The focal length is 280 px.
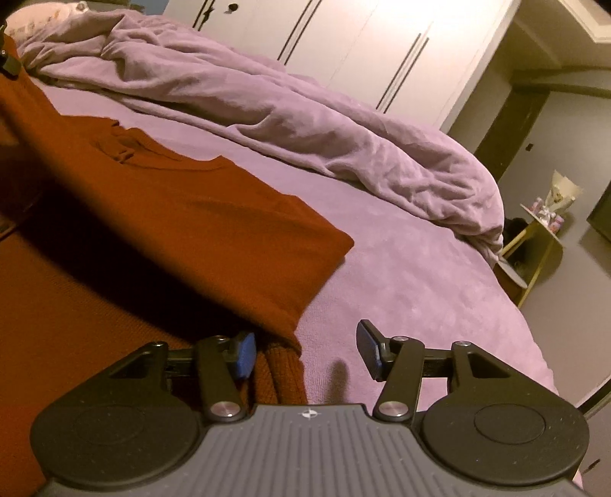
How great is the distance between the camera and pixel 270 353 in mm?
135

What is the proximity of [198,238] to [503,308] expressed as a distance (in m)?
0.439

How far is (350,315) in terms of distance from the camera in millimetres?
210

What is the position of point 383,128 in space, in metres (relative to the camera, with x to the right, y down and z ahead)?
(0.162, -0.284, 0.562)

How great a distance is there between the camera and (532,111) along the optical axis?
2.096m

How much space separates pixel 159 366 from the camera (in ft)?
0.228

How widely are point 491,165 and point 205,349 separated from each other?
11.697 ft

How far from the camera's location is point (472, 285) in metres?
0.376

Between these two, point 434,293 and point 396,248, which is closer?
point 434,293

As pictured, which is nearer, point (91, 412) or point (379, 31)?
point (91, 412)

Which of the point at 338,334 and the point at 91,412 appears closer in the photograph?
the point at 91,412

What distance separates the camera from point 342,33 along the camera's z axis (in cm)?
153.2

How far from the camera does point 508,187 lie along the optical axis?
7.385ft

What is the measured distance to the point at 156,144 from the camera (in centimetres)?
28.1

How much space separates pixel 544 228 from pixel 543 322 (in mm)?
652

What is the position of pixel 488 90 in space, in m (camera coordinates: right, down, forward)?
(2.331, -2.181, 2.676)

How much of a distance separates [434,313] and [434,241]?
8.42 inches

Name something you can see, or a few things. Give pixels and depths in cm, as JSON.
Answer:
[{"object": "bed", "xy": [401, 275], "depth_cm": 29.6}]
